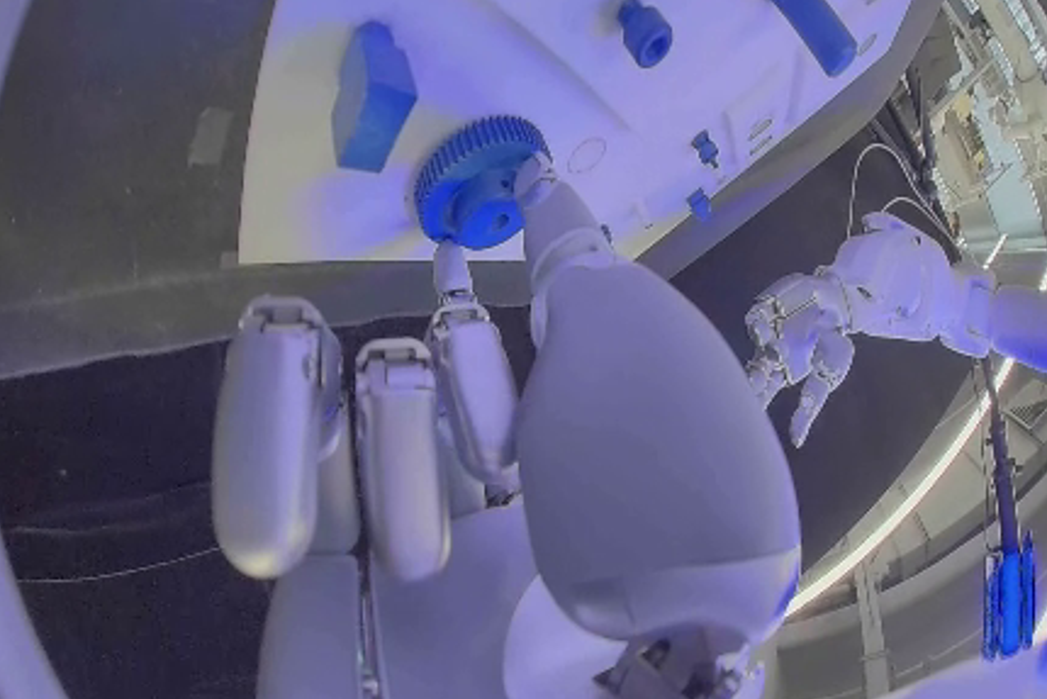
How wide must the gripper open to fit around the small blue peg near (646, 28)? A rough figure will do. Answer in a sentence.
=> My estimate is 17 millimeters.
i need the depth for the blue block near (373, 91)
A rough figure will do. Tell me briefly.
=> Maybe 57 millimeters.
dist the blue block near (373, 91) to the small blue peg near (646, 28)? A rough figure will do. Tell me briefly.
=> 71 millimeters
